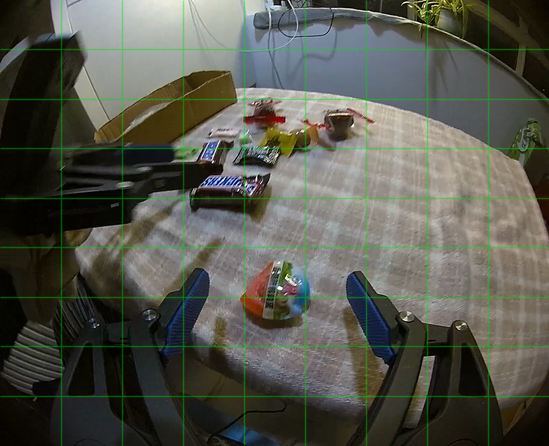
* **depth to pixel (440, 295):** 0.120 meters
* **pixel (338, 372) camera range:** 0.105 meters
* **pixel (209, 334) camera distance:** 0.129 meters
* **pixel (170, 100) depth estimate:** 0.388 meters
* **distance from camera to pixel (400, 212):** 0.172 meters
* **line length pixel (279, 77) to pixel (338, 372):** 0.913 meters
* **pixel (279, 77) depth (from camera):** 0.727 meters
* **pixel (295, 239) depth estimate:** 0.169 meters
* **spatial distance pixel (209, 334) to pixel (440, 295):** 0.177 meters
